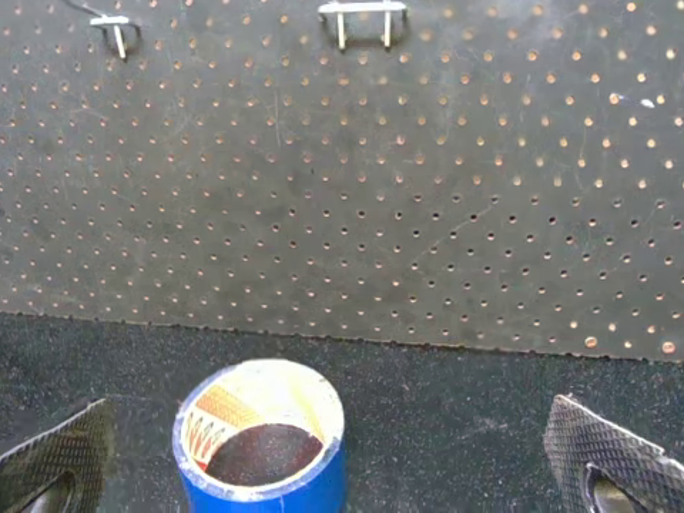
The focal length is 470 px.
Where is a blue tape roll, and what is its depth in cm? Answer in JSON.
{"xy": [309, 490], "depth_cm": 20.9}
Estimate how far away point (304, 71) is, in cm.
30.2
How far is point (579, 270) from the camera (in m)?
0.313
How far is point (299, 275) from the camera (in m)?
0.354
